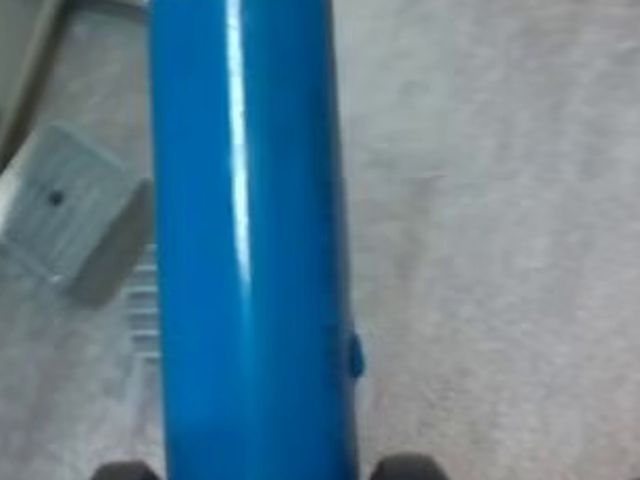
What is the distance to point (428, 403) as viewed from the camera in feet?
1.15

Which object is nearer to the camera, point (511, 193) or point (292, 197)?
point (292, 197)

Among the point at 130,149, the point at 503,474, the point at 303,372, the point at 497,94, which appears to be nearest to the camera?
the point at 303,372

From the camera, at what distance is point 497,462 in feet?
1.12

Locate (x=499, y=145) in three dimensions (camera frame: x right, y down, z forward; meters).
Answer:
(0.050, -0.027, 0.362)

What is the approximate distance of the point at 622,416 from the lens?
33.7cm

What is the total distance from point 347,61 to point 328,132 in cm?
27.9

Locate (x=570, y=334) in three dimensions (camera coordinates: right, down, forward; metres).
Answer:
(0.066, 0.025, 0.345)

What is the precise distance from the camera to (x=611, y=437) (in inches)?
13.26

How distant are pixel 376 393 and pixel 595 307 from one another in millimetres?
63

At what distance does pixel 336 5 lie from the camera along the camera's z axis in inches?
15.15

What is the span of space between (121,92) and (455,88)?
0.11m

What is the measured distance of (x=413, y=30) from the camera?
37.6cm

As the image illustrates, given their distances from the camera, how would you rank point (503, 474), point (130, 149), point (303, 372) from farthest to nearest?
point (130, 149) > point (503, 474) > point (303, 372)

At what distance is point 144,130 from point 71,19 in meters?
0.05

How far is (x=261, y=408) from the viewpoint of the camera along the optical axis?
0.321ft

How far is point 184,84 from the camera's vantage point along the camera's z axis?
0.10 meters

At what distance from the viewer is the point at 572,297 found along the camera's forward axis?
1.139 ft

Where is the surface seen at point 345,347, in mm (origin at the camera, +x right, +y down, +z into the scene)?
(2, 9, 104)

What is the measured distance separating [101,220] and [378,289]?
0.265 feet

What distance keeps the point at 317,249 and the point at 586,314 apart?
254mm

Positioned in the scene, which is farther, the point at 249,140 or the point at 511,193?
the point at 511,193

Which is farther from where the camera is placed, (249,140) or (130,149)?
(130,149)
